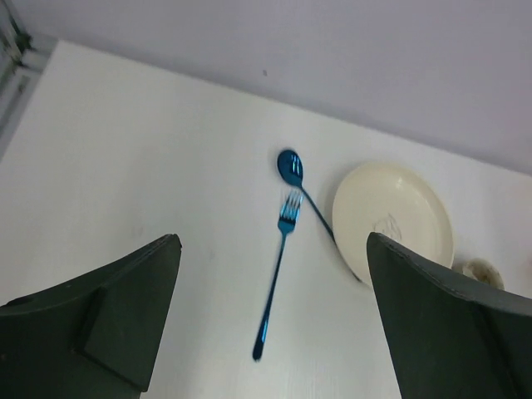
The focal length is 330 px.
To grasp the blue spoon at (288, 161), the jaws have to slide right.
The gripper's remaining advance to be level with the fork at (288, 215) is 18.7 centimetres.
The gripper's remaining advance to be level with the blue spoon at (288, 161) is 24.8 centimetres.
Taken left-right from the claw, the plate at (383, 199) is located 17.0 centimetres right.
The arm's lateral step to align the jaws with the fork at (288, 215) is 2.2 centimetres right.
